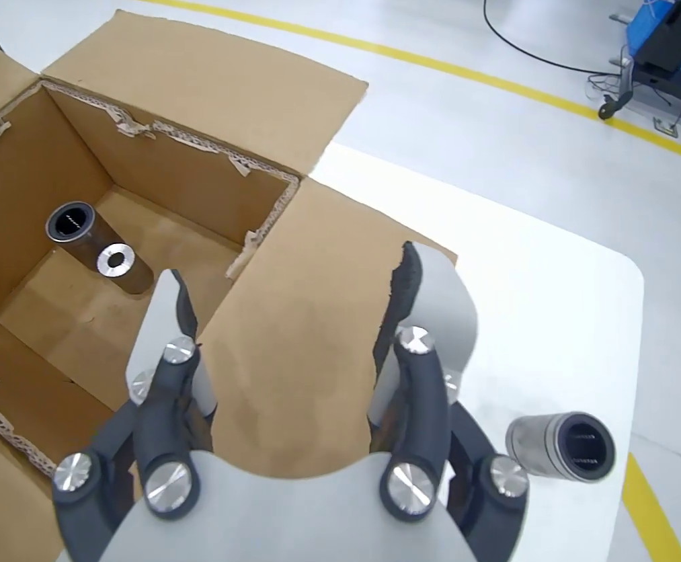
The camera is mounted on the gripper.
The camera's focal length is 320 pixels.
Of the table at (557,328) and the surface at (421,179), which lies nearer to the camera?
table at (557,328)
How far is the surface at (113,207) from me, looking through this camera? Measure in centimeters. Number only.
37.8
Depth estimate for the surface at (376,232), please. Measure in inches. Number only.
8.5
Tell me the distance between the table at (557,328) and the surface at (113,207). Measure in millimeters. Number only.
554
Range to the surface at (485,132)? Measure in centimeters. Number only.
147.4
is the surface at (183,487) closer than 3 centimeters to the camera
Nope.
